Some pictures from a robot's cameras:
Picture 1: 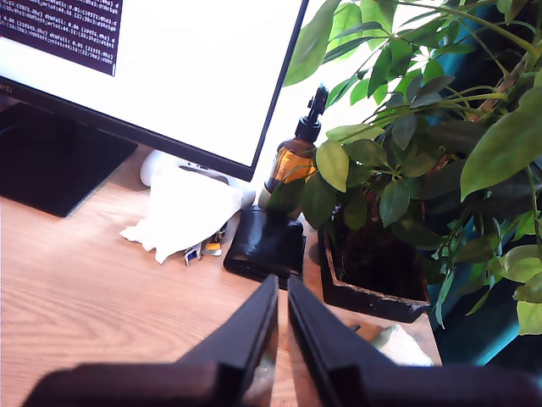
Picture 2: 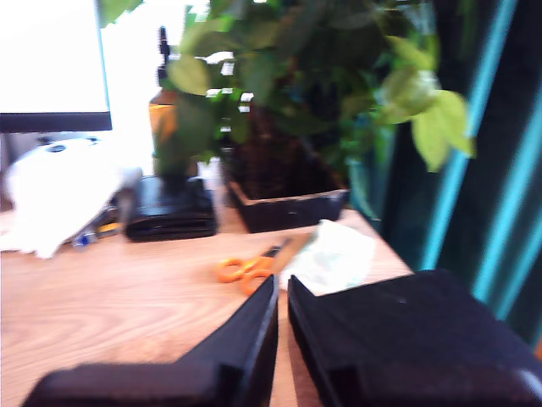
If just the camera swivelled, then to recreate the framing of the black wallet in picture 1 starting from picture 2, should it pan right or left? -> Left
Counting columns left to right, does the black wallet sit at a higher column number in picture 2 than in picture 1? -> No
